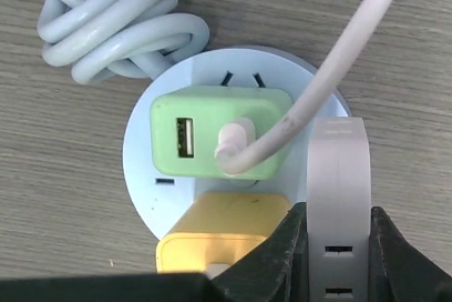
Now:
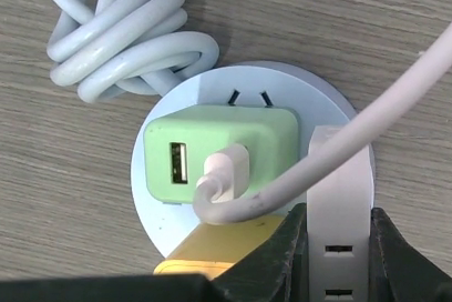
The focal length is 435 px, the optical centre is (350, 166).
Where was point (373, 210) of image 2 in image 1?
on the gripper
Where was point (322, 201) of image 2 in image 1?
moved
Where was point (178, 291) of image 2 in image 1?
on the gripper
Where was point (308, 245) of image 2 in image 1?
on the gripper
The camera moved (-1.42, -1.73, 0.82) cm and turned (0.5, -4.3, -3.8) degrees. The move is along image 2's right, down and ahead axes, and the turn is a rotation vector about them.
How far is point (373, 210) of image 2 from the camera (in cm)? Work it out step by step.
In image 1: it moves with the camera, so can't triangulate
Depth by eye ≈ 13.7 cm
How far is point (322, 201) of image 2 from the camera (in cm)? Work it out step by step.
In image 1: it moved, so can't triangulate
Depth by eye ≈ 11.2 cm
